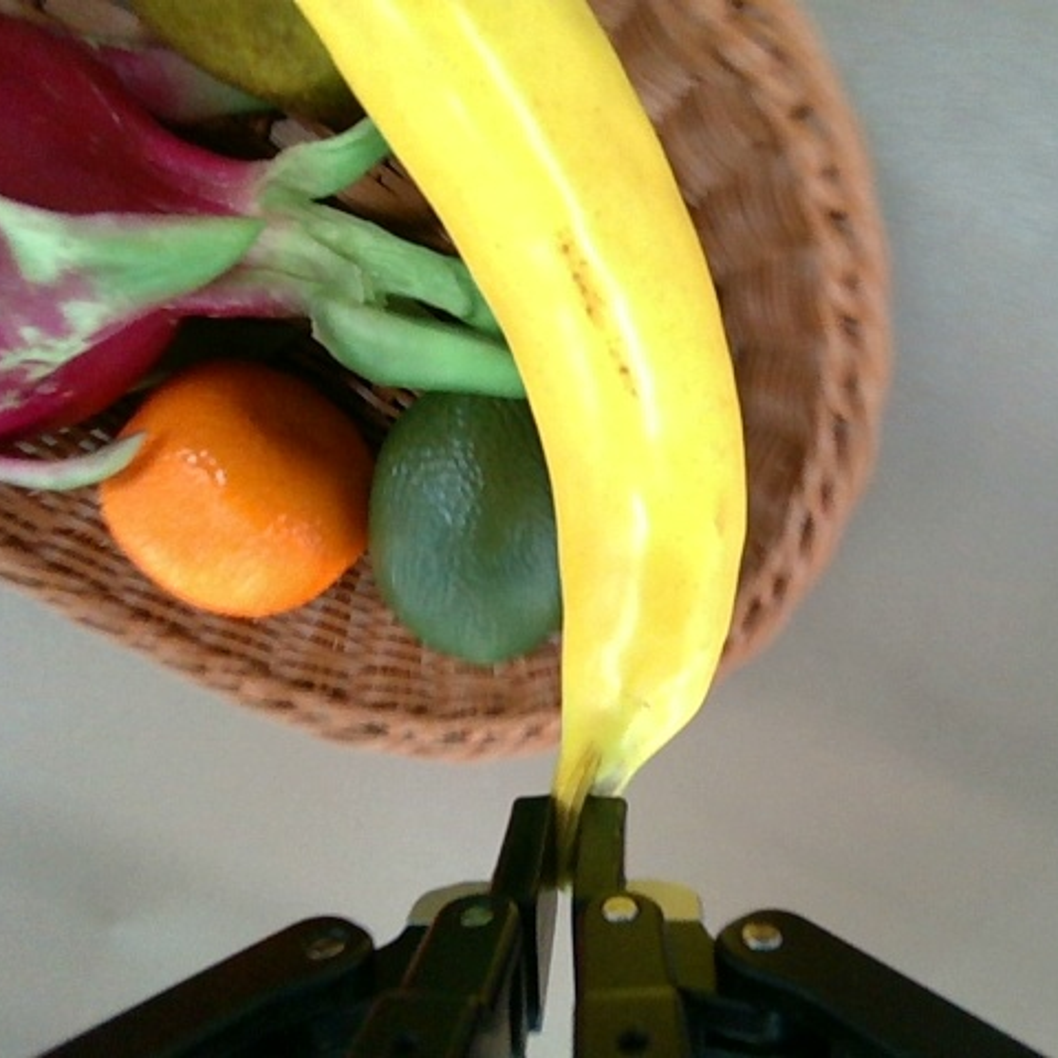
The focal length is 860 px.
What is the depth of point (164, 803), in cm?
37.5
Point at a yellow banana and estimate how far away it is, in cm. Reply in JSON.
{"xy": [503, 100], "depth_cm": 12.1}
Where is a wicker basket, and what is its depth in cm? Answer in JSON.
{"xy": [739, 87], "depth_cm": 17.8}
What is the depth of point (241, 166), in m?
0.204
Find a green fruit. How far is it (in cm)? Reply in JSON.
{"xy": [459, 501], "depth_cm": 21.4}
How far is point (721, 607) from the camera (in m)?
0.152
